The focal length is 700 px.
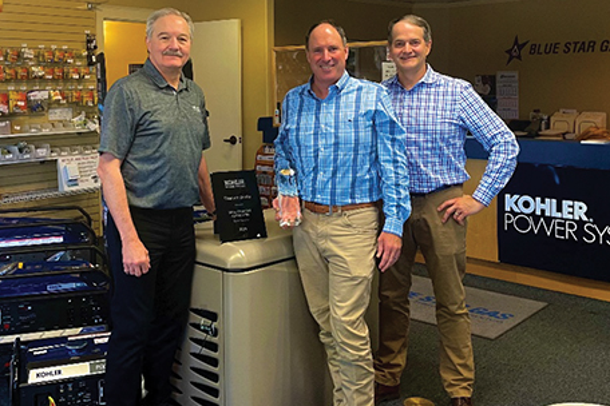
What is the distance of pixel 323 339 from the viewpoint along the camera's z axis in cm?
277

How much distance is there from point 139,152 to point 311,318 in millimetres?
1006

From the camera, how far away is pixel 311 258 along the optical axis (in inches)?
106

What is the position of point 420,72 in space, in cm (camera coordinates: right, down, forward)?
(47, -53, 283)

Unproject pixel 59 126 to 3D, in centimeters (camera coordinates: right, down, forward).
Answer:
(-225, -71, 642)

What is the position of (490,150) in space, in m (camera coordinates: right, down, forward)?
(0.75, -0.22, 2.85)

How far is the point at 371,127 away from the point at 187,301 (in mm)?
1002

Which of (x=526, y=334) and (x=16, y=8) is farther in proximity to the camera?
(x=16, y=8)

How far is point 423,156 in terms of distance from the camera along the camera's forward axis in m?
2.81

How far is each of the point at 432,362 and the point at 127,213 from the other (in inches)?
77.2

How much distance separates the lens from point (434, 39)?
11.1m

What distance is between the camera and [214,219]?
287 cm

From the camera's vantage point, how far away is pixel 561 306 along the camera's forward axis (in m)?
4.63

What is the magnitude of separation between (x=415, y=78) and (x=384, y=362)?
1286mm

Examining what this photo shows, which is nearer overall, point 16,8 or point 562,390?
point 562,390

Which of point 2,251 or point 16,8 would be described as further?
point 16,8

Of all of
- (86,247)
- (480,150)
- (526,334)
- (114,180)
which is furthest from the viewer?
(480,150)

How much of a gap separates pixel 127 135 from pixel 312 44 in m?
0.74

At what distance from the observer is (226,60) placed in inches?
289

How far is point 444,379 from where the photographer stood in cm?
300

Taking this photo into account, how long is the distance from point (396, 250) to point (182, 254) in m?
0.82

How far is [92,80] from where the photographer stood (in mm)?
6724

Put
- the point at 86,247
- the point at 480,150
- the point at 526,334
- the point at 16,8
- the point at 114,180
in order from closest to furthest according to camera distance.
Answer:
the point at 114,180, the point at 86,247, the point at 526,334, the point at 480,150, the point at 16,8
